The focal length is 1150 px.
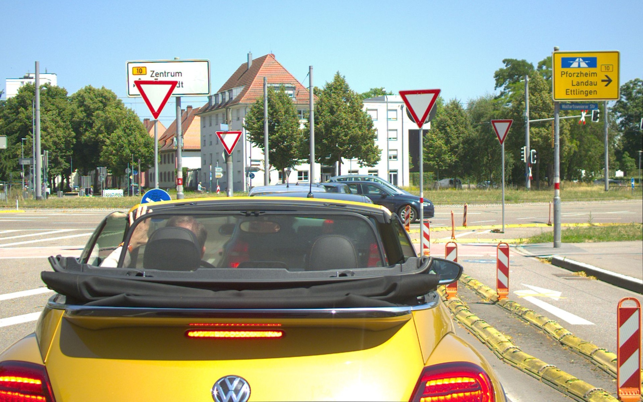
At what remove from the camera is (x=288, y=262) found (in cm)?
465

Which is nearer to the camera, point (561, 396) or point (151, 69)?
point (561, 396)

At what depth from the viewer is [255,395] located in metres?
3.34

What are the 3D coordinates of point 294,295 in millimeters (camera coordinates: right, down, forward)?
(-84, 326, 3795)

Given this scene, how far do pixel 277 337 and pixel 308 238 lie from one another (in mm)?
1264

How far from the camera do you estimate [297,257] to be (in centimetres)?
462

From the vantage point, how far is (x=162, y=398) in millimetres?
3330

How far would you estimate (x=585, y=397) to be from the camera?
315 inches

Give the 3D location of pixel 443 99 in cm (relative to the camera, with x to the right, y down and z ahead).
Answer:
(231, -181, 2140)

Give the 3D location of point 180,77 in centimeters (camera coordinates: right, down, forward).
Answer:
(-308, -263, 2545)

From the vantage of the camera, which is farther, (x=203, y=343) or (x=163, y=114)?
(x=163, y=114)

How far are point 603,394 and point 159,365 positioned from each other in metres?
4.82

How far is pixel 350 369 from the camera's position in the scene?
3428 millimetres

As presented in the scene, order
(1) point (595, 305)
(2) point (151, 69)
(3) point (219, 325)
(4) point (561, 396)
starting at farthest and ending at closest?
(2) point (151, 69)
(1) point (595, 305)
(4) point (561, 396)
(3) point (219, 325)

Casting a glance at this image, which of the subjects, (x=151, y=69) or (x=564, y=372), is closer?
(x=564, y=372)

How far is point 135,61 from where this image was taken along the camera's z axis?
82.2 ft

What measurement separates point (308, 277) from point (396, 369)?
3.96 feet

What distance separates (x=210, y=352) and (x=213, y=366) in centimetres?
13

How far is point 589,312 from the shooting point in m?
13.8

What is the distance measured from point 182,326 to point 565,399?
5.17m

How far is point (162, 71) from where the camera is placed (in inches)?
999

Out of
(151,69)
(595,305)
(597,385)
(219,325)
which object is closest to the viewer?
(219,325)

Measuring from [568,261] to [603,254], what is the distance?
2.08m
